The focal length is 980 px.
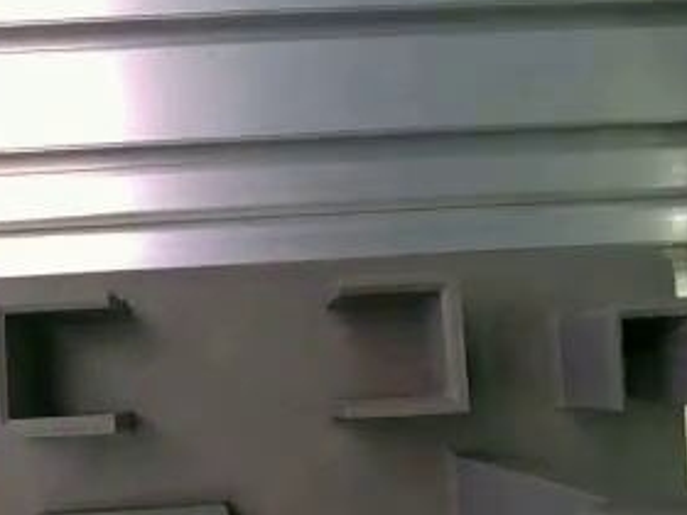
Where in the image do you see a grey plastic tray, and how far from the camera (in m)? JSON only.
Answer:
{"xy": [305, 486], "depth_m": 0.290}

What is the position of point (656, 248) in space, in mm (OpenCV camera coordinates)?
(100, -2, 320)

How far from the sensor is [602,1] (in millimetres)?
327

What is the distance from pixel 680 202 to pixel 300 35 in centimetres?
13.3

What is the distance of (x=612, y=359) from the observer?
0.871ft

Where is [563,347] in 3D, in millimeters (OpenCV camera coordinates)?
(66, 28, 299)

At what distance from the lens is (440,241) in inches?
12.28

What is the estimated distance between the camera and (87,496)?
0.928 feet

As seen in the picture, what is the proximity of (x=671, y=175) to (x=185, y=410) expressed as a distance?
17.2 centimetres

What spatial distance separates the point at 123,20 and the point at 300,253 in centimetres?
9.2

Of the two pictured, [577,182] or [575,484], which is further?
[577,182]

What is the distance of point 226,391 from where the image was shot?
0.291 meters

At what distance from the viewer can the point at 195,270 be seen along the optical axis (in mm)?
296

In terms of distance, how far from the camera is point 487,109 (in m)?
0.318

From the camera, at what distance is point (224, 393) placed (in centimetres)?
29.1

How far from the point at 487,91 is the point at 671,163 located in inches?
2.51

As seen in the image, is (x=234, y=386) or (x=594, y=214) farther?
(x=594, y=214)
